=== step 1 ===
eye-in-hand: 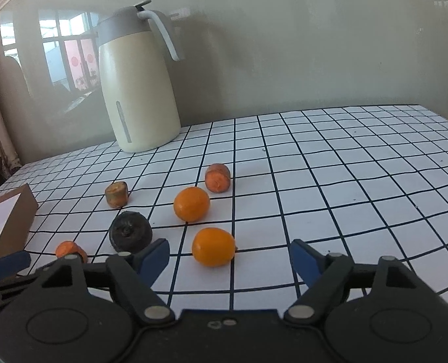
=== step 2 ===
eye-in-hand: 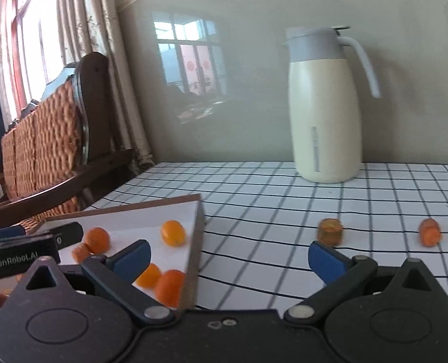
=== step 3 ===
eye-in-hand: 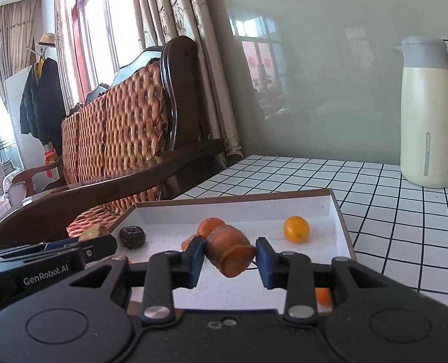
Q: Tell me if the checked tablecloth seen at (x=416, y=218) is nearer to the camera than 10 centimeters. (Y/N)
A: N
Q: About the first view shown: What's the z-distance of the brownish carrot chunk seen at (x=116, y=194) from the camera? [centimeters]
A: 27.8 centimeters
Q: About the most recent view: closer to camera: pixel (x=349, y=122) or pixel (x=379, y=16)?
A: Pixel (x=379, y=16)
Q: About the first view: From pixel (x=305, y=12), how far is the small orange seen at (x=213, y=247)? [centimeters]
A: 49.2 centimeters
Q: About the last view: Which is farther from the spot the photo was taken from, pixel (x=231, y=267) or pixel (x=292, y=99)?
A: Pixel (x=292, y=99)
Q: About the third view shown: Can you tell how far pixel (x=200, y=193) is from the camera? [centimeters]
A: 52.1 centimeters
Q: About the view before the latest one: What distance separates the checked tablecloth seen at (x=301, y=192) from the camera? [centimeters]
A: 39.9 centimeters
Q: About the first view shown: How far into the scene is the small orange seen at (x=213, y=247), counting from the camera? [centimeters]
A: 17.6 centimeters
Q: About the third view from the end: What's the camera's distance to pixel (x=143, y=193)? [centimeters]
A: 30.7 centimeters
